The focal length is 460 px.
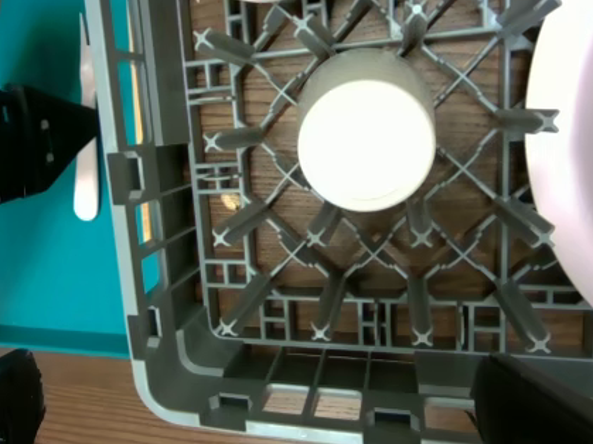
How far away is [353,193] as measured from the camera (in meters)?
0.201

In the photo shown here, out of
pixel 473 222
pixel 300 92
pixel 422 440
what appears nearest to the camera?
pixel 422 440

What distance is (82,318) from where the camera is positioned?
39.8 centimetres

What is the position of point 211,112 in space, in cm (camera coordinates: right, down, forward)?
(-6.2, -7.9, 32.6)

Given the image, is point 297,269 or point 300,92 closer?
point 300,92

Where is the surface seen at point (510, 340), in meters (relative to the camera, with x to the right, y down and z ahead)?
(0.137, 0.076, 0.309)

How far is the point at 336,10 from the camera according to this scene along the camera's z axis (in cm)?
29.1

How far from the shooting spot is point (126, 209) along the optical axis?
0.827ft

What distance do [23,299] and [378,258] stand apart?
0.325m

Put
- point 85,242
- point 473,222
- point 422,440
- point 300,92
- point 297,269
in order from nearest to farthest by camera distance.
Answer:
point 422,440
point 300,92
point 473,222
point 297,269
point 85,242

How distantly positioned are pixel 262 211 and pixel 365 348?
121mm

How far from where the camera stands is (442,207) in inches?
12.10

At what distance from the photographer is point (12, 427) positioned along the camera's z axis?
8.1 cm

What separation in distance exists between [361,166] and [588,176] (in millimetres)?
144

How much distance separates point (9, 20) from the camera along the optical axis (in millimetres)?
347

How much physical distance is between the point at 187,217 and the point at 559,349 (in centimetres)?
26.4

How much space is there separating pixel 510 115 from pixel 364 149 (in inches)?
4.45

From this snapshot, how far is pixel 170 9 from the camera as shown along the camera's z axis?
0.293 m

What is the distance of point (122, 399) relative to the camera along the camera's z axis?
0.407 meters

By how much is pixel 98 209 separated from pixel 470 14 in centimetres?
30.1

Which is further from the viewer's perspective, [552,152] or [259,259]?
[259,259]

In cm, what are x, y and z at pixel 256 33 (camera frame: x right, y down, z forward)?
(-2.7, -12.7, 30.3)

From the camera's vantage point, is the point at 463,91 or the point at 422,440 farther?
the point at 463,91
